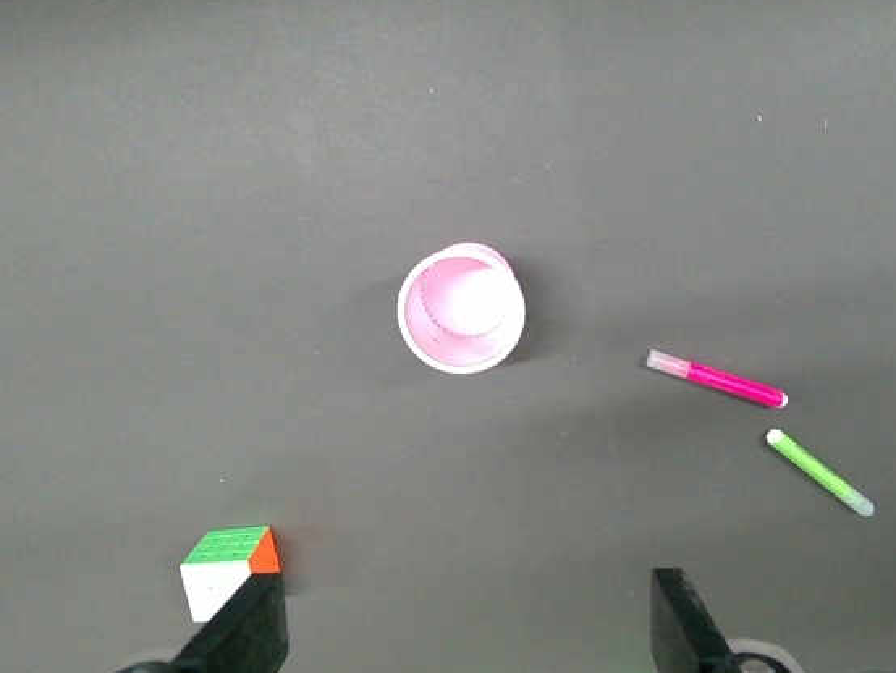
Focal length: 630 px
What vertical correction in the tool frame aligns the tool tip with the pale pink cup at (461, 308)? 8.6 cm up
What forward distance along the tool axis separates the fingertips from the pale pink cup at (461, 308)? 38.6 cm
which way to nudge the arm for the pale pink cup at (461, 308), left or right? Left
